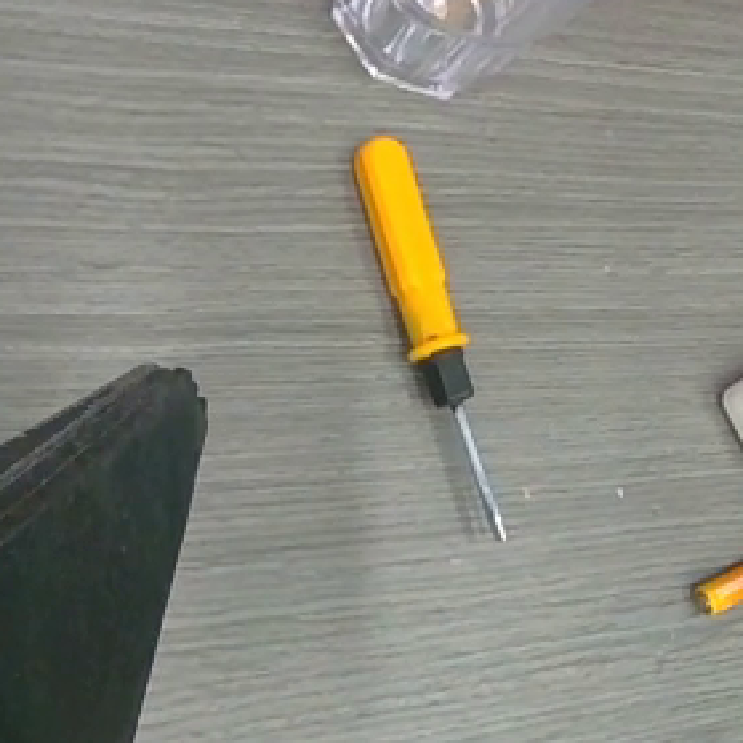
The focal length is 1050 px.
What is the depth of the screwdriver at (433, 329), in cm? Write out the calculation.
True size: about 12.9 cm
Edge pixels: (377, 140), (493, 533)
Size in the image = sqrt((493 - 377)^2 + (533 - 140)^2) = 410 px
Depth = focal length * true size / size in the image = 1050 * 12.9 / 410 = 33.0 cm
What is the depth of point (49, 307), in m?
0.291
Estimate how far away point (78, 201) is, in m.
0.301
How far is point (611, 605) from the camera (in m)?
0.337
